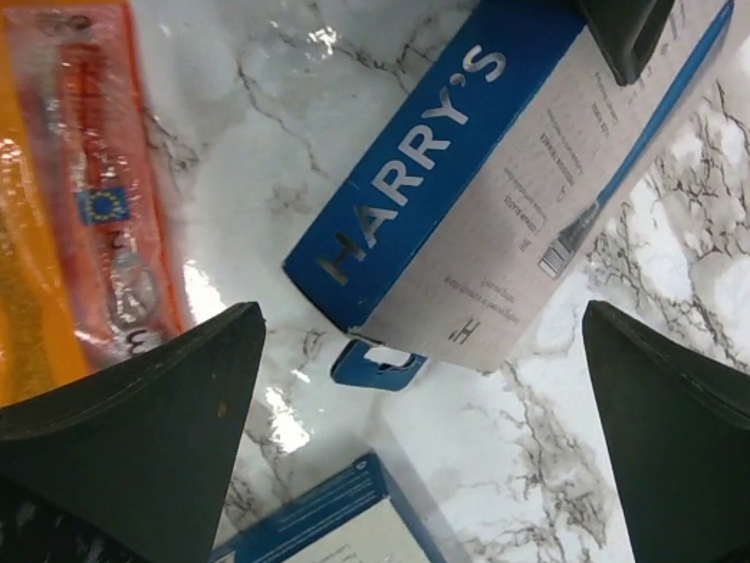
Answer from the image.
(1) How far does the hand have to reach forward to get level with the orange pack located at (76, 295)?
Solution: 2.7 cm
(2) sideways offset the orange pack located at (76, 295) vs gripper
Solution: left: 11.7 cm
